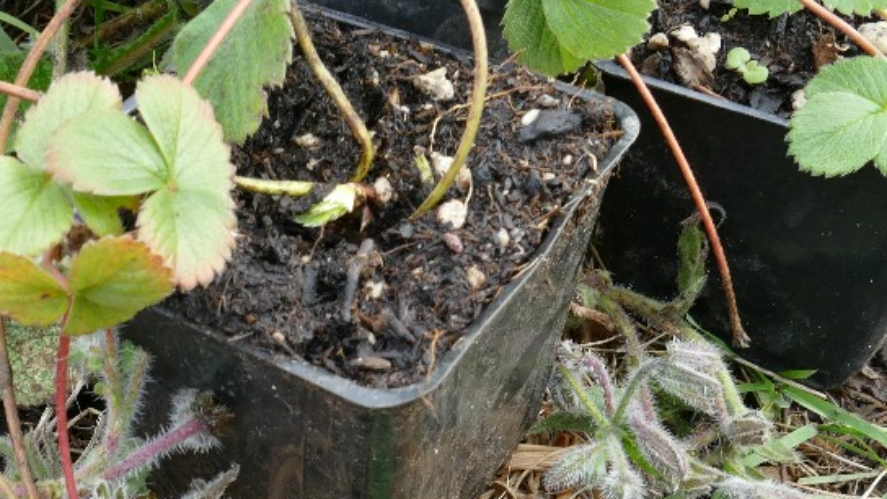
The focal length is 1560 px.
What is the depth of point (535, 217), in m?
0.39
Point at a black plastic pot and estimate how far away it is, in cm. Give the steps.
Pixel: (375, 439)
Edges: (162, 488), (635, 139)
Apparent span = √((635 - 162)² + (488 - 139)²) = 588 px
True span ≈ 14.3 cm
Depth = focal length × true span / apparent span = 1560 × 14.3 / 588 = 37.9 cm
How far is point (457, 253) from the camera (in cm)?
37.7
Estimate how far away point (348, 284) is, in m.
0.37
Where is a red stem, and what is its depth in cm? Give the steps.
Pixel: (693, 198)
Edges: (628, 54), (745, 348)
Apparent span = √((745 - 628)² + (348 - 54)²) = 316 px
True span ≈ 9.1 cm
Depth = focal length × true span / apparent span = 1560 × 9.1 / 316 = 44.9 cm
